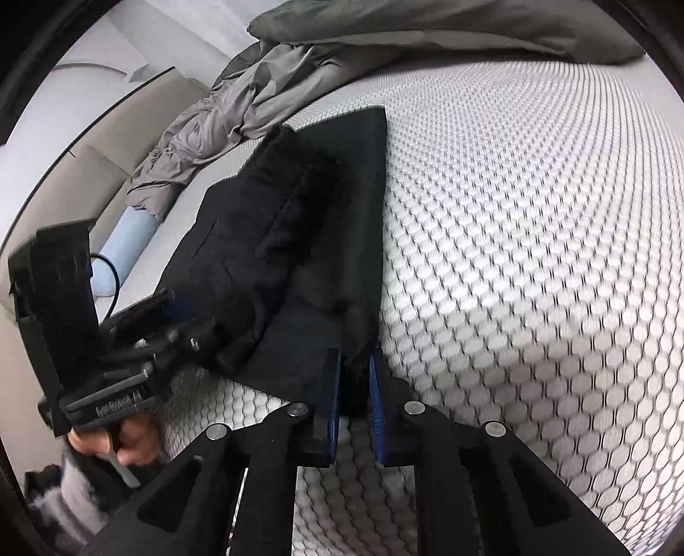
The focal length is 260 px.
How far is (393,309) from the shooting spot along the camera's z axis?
0.144 meters

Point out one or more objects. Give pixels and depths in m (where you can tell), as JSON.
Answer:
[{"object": "pants", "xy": [299, 235], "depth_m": 0.188}, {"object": "mattress", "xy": [535, 256]}, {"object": "light blue roll", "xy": [128, 244], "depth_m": 0.719}]

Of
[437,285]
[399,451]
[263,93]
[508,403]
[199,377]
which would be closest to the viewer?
[399,451]

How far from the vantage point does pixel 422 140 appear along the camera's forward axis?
21.7 cm

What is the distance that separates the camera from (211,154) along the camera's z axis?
77.1 cm

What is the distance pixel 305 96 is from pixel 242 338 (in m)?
0.688

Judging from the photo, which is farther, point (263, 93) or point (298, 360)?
point (263, 93)

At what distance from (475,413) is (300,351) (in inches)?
4.00

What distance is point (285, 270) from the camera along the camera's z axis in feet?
0.603

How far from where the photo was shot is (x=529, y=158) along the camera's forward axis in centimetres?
14.4

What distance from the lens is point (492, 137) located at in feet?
0.571

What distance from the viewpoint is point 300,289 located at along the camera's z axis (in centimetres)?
17.5

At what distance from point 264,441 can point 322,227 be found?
16.4 centimetres

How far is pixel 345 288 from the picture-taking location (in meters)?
0.157

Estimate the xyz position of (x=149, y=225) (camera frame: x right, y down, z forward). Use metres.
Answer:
(-0.758, -0.249, 0.786)

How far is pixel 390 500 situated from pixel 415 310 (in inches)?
3.83

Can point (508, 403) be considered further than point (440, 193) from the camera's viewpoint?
No

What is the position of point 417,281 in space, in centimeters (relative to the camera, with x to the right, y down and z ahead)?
(3.9, -0.5, 14.5)
